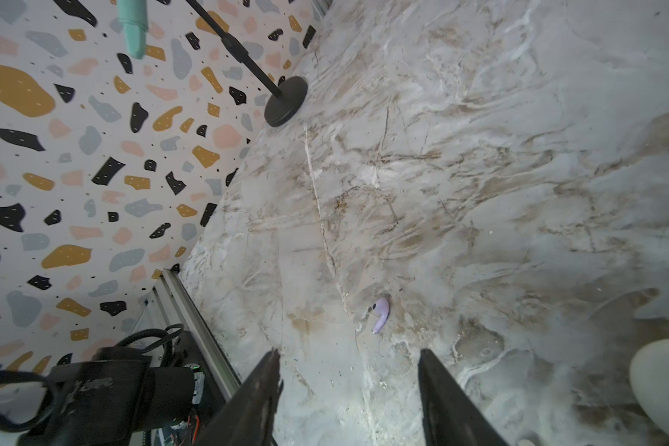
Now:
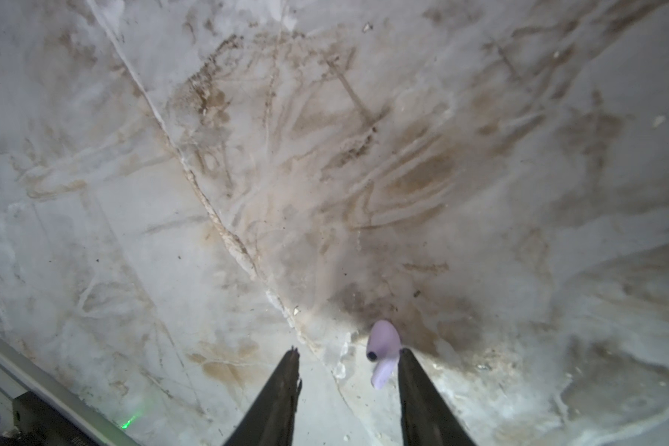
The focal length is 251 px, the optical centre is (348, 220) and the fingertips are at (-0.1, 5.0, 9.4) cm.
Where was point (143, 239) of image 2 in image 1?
[290, 254]
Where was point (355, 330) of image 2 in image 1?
[371, 305]
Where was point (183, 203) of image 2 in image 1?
[315, 241]
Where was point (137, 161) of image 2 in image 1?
[302, 222]
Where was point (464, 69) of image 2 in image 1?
[431, 207]
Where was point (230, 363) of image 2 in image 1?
[307, 320]
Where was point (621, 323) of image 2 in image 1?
[479, 310]
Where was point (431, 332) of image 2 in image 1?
[403, 308]
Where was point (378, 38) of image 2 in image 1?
[404, 194]
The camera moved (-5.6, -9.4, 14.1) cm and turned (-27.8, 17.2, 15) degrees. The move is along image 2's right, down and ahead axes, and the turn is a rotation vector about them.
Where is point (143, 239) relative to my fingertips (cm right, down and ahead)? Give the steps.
Same point in image 1: (290, 254)
Lens distortion: small
Corrected for the turn = (290, 254) rotated by (27.8, -17.2, -15) degrees = (192, 153)
Shift in y = 153 - 239 = -86 px
Pixels from centre = 153 - 220 = -67 px
Depth = (focal length * move down - pixels from centre * move ahead) / shift = (251 * (-9.4) - (-67) * 14.1) / (-86) = (-2359.4 - (-944.7)) / (-86) = -1414.7 / (-86) = 16.4 cm
Right of the camera = (x - centre x) * depth / focal length = (143 - 348) * 16.4 / 251 = -13.4 cm
Down from the camera = (y - centre y) * depth / focal length = (239 - 220) * 16.4 / 251 = 1.2 cm
Offset = (right, down, depth) - fingertips = (-13.4, 1.2, 16.4) - (-0.1, 5.0, 9.4) = (-13.3, -3.8, 7.0) cm
Would closing now pinch that exact spot? no
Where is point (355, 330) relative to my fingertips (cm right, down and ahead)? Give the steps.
Same point in image 1: (371, 305)
Lens distortion: small
Corrected for the turn = (371, 305) rotated by (27.8, -17.2, -15) degrees = (300, 182)
Shift in y = 182 - 330 = -148 px
Pixels from centre = 182 - 220 = -38 px
Depth = (focal length * move down - pixels from centre * move ahead) / shift = (251 * (-9.4) - (-38) * 14.1) / (-148) = (-2359.4 - (-535.8)) / (-148) = -1823.6 / (-148) = 12.3 cm
Right of the camera ≈ 0.3 cm
Down from the camera ≈ 5.0 cm
Offset = (right, down, depth) - fingertips = (0.3, 5.0, 12.3) - (-0.1, 5.0, 9.4) = (0.4, 0.0, 2.9) cm
Would closing now pinch that exact spot? no
